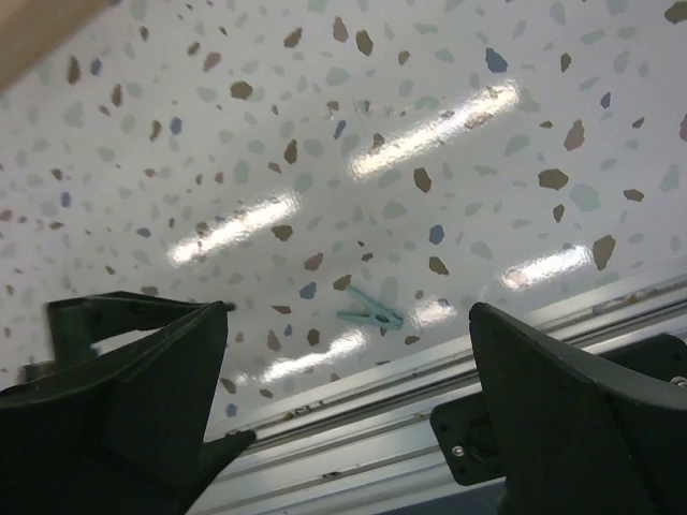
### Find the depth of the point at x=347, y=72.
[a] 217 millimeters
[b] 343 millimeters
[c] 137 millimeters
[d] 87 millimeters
b

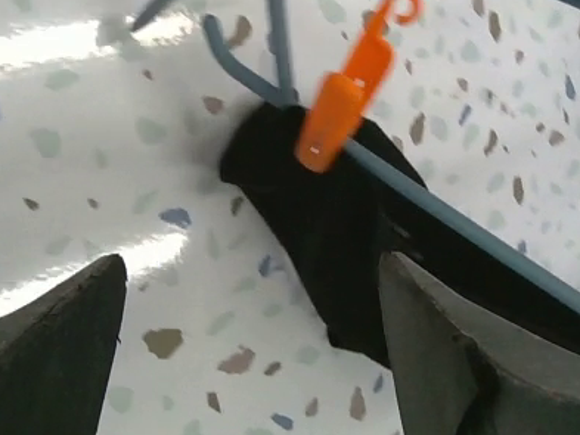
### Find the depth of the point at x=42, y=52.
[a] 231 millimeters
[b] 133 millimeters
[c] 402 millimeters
a

